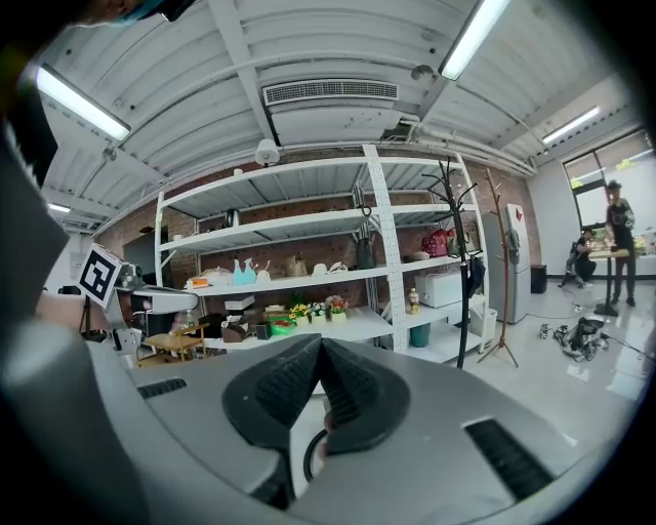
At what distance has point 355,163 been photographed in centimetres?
102.8

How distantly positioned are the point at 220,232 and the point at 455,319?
8.845 ft

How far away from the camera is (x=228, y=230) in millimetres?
984

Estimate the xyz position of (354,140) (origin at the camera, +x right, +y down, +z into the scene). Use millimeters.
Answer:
(341, -1460, 1576)

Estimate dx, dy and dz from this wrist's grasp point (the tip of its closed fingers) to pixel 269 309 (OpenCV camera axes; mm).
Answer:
(-566, 423, 1373)

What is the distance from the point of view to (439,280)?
109.1cm

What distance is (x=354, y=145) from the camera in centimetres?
154.6

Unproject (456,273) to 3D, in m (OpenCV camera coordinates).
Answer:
(1.137, 0.097, 1.113)

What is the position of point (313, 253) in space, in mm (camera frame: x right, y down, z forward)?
(-136, -89, 1656)

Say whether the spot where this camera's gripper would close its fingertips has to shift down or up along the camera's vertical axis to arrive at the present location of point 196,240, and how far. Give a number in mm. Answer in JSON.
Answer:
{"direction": "up", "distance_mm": 219}

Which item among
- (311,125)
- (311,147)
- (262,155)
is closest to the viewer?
(262,155)

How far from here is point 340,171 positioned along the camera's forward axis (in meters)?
1.18

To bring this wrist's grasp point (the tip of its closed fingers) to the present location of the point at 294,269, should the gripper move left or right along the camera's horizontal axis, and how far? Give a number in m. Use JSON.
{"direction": "left", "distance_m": 0.252}

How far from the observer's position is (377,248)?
5.381 feet

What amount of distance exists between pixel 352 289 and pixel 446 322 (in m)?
1.28

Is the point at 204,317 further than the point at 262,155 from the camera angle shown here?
Yes

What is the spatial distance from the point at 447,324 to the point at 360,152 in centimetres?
237.4

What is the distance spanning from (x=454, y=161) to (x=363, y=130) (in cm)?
161.9

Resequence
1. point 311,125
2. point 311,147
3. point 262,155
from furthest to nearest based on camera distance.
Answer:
1. point 311,147
2. point 311,125
3. point 262,155

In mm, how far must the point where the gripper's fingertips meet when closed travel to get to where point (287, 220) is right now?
973

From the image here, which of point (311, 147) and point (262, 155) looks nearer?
point (262, 155)

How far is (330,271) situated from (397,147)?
1838 mm

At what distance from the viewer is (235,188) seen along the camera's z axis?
1144 mm

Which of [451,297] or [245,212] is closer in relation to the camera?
[451,297]

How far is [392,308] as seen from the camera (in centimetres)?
99.8

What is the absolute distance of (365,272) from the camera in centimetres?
100.0

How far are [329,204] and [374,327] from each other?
1.30 meters
